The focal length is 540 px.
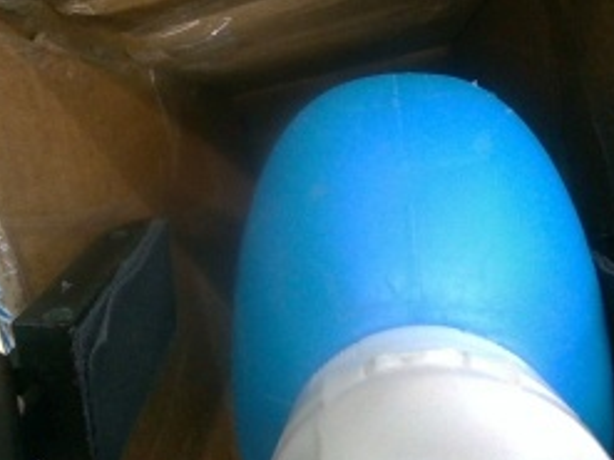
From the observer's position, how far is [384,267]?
0.237 ft

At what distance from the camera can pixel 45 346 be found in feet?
0.208

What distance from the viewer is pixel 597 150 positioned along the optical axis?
0.096 meters

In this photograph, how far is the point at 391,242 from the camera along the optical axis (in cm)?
7.4

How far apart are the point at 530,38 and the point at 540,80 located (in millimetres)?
10

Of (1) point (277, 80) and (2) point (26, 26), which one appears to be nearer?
(2) point (26, 26)

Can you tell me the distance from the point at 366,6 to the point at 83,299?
10.9cm

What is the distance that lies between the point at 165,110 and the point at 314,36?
0.167 ft

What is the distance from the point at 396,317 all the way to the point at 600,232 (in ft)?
0.167

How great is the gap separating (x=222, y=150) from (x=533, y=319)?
0.132m

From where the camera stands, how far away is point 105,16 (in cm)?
10.8

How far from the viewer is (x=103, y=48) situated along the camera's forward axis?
0.116m

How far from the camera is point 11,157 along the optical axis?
0.266 ft

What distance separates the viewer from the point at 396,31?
17.2cm

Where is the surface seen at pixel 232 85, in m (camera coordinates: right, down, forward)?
(-0.027, -0.053, 0.196)

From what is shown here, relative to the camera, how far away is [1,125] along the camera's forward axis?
0.080 metres

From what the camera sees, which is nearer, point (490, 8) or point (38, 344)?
point (38, 344)

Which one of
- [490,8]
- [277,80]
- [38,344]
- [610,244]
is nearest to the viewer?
[38,344]

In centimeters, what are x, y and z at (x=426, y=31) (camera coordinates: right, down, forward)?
(4.0, -6.6, 17.8)

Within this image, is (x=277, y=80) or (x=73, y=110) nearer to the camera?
(x=73, y=110)

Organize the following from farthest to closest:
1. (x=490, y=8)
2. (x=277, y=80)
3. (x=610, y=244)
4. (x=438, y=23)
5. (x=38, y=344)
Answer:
(x=277, y=80), (x=438, y=23), (x=490, y=8), (x=610, y=244), (x=38, y=344)

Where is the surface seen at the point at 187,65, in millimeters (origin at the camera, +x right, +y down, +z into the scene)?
(-35, -48, 155)

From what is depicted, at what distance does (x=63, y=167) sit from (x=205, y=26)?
56mm
